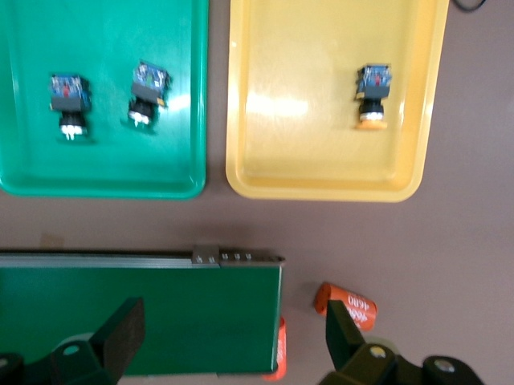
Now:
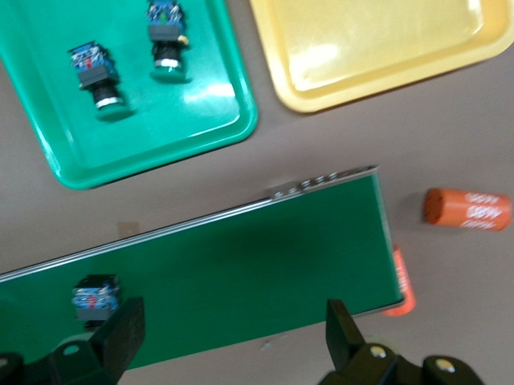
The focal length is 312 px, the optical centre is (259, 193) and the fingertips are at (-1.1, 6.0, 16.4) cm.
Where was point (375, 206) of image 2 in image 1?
[274, 291]
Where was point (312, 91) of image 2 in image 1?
[255, 179]
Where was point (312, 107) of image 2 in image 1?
[250, 195]
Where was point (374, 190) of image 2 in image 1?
[276, 280]
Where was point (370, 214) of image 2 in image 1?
[268, 297]
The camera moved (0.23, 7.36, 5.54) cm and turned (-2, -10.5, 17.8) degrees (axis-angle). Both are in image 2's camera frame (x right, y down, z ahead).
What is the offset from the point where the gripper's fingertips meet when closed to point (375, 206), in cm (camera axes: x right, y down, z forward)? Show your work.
Match in image 1: (274, 291)
Lens distortion: small
Without the rotation = (274, 291) rotated by (2, 10.5, -17.8) degrees = (360, 264)
Disparity in y = 264 − 206 = 58 px
Pixels from centre = 264 − 193 = 71 px
Depth = (focal length × move down − pixels from centre × move ahead) ÷ disparity = (312 × 7.36 − 71 × 5.54) ÷ 58 = (2296.32 − 393.34) ÷ 58 = 1902.98 ÷ 58 = 32.8 cm
Right of the camera = (x − centre x) × depth ÷ focal length = (375 − 259) × 32.8 ÷ 312 = 12.2 cm
Down from the camera = (y − centre y) × depth ÷ focal length = (206 − 193) × 32.8 ÷ 312 = 1.4 cm
From the fingertips = (right, down, depth) − fingertips = (12.2, 1.4, 32.8) − (-1.1, 6.0, 16.4) = (13.3, -4.6, 16.4) cm
Between the fingers? no
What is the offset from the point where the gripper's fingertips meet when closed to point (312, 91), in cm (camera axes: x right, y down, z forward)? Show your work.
Match in image 1: (255, 179)
Lens distortion: small
Without the rotation = (255, 179) rotated by (2, 10.5, -17.8) degrees = (306, 161)
Disparity in y = 161 − 91 = 70 px
Pixels from centre = 161 − 193 = -32 px
Depth = (focal length × move down − pixels from centre × move ahead) ÷ disparity = (312 × 7.36 − (-32) × 5.54) ÷ 70 = (2296.32 − (-177.28)) ÷ 70 = 2473.6 ÷ 70 = 35.3 cm
Right of the camera = (x − centre x) × depth ÷ focal length = (312 − 259) × 35.3 ÷ 312 = 6.0 cm
Down from the camera = (y − centre y) × depth ÷ focal length = (91 − 193) × 35.3 ÷ 312 = -11.5 cm
From the fingertips = (right, down, depth) − fingertips = (6.0, -11.5, 35.3) − (-1.1, 6.0, 16.4) = (7.1, -17.5, 18.9) cm
Between the fingers? no
